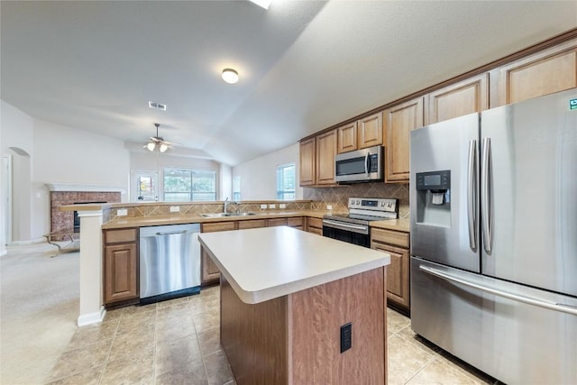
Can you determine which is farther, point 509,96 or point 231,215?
point 231,215

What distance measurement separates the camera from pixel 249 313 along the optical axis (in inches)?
46.7

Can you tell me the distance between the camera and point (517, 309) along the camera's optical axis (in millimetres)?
1286

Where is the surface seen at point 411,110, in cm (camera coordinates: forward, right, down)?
(234, 133, -89)

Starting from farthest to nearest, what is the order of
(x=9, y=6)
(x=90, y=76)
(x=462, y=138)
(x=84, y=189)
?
(x=84, y=189), (x=90, y=76), (x=9, y=6), (x=462, y=138)

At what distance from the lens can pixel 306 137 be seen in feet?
13.3

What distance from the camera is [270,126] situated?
13.9 feet

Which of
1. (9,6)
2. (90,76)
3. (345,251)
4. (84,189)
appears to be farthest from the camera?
(84,189)

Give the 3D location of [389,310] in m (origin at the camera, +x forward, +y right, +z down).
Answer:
(2.32, 1.09, 1.27)

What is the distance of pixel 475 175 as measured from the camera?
4.78ft

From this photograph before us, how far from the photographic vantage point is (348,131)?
315 centimetres

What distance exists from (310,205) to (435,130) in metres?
2.88

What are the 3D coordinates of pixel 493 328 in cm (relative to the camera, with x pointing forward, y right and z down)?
(137, 130, 86)

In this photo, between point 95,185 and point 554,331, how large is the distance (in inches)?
332

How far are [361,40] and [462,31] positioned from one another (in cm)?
76

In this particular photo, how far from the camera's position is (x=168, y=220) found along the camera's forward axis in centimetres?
257

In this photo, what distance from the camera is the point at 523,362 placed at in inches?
49.9

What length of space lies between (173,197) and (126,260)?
6440mm

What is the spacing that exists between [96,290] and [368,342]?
2512mm

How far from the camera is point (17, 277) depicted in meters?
3.16

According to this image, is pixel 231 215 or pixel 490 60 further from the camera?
pixel 231 215

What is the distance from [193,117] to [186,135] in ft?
5.91
